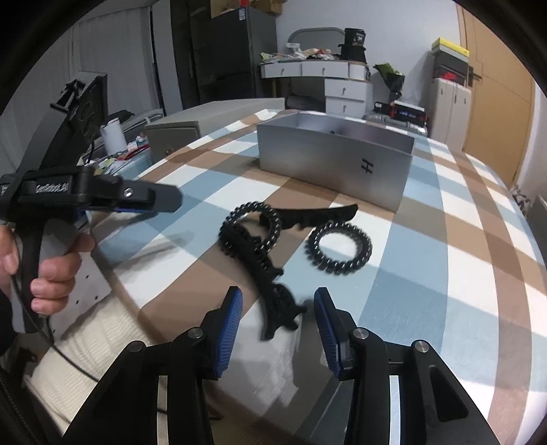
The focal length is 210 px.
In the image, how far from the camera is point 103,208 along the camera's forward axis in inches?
3.56

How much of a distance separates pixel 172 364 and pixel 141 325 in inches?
3.62

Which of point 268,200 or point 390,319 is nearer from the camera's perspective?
point 390,319

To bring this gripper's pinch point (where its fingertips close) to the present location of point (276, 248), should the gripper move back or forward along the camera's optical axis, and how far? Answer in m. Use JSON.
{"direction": "forward", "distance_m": 0.038}

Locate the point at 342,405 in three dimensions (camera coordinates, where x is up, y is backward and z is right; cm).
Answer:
(-8.8, -8.1, 3.3)

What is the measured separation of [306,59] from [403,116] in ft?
3.127

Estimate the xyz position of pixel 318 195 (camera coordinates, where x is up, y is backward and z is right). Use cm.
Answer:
(4.6, -22.3, 4.2)

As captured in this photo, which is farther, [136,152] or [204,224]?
[136,152]

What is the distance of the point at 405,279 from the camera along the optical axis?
0.136 metres

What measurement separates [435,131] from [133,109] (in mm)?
3710

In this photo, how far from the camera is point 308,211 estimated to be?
18.5 centimetres

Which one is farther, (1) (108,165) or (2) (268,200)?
(1) (108,165)

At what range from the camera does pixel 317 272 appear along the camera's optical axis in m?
0.148

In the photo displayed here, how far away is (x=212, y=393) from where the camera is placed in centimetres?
8.8

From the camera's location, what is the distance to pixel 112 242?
0.608 ft

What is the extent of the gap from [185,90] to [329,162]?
2.938 meters

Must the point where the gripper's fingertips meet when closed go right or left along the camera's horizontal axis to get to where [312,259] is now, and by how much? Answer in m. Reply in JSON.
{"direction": "right", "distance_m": 0.024}

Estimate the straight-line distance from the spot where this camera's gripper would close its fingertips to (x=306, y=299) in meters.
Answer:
0.018

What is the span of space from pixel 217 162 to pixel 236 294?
26.3 cm

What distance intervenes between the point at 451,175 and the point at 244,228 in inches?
14.28

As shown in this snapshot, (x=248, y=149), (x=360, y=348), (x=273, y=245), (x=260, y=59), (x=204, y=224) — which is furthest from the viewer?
(x=260, y=59)

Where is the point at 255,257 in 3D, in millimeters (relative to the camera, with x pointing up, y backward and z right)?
(-14, -148, -17)

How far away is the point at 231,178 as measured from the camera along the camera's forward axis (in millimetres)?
265

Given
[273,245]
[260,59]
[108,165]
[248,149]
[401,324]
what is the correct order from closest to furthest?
[401,324], [273,245], [248,149], [108,165], [260,59]

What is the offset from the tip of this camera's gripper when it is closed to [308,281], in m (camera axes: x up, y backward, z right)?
(0.006, -0.013, 0.019)

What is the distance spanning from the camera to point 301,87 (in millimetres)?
1804

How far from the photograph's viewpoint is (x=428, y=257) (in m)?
0.148
